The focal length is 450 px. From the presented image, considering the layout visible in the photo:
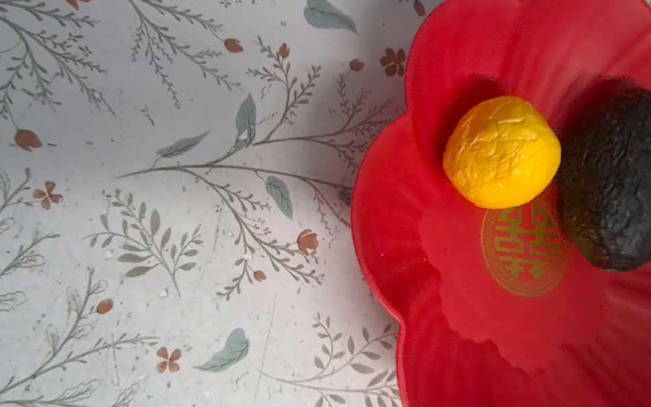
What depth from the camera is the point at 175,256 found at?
0.714ft

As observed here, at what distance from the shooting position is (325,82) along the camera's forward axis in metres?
0.253

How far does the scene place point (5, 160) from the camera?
0.646ft

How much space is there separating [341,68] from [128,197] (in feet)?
0.433

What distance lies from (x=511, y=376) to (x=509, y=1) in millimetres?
183

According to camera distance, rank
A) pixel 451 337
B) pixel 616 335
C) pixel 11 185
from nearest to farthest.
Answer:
1. pixel 11 185
2. pixel 451 337
3. pixel 616 335

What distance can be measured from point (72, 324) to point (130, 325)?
2.6 centimetres

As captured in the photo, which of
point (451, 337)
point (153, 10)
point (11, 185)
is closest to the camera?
point (11, 185)

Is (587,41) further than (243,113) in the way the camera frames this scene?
Yes

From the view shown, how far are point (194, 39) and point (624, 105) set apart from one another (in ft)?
0.736

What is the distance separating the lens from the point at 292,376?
23.0 cm

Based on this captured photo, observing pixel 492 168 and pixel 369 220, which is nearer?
pixel 369 220

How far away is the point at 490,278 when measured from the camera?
0.271 meters

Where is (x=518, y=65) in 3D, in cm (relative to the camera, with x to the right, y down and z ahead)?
(10.6, -7.2, 27.1)

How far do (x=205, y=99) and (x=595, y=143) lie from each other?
0.670ft

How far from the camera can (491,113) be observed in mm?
235

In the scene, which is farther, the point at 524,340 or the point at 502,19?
the point at 524,340

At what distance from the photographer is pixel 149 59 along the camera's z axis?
0.733ft

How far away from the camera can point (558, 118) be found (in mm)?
292

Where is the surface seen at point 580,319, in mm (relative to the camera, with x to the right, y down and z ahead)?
(147, 64, 287)

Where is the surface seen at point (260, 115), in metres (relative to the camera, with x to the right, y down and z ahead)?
(-0.036, -0.043, 0.239)

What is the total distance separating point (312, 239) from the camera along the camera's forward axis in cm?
24.1

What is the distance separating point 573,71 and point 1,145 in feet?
1.013
